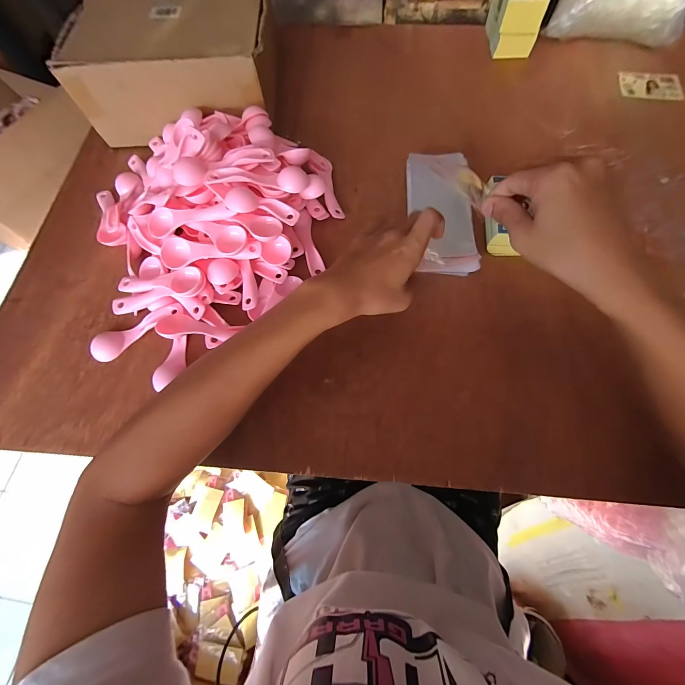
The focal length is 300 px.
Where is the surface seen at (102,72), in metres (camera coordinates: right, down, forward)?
(-0.294, -0.332, 0.364)

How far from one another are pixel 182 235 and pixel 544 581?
1.340 meters

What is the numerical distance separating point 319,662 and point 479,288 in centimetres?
38.0

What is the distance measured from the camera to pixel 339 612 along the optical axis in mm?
266

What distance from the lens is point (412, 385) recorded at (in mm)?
318

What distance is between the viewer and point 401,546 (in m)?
0.389

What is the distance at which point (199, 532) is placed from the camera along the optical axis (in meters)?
0.725

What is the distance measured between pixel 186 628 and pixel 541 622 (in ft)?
3.275

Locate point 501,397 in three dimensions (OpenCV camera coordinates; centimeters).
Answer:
(17.1, 5.9, 31.9)

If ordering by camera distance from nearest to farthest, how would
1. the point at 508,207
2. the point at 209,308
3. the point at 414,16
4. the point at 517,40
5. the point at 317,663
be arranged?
the point at 317,663 → the point at 508,207 → the point at 209,308 → the point at 517,40 → the point at 414,16

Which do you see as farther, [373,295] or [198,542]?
[198,542]

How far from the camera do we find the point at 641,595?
71.3 centimetres

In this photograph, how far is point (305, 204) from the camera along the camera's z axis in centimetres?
39.4

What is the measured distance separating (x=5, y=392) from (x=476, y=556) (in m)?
0.607

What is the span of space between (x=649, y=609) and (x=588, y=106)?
3.574 feet

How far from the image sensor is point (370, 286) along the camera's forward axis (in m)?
0.265

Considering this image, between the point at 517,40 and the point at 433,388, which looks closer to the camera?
the point at 433,388

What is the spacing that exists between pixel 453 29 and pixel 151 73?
54.4 centimetres

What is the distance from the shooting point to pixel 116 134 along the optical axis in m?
0.454

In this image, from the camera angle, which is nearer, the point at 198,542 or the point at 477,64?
the point at 477,64

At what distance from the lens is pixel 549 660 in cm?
87.1

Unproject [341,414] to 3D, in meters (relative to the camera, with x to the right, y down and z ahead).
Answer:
(-0.001, 0.076, 0.314)

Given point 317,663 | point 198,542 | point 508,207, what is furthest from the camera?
point 198,542
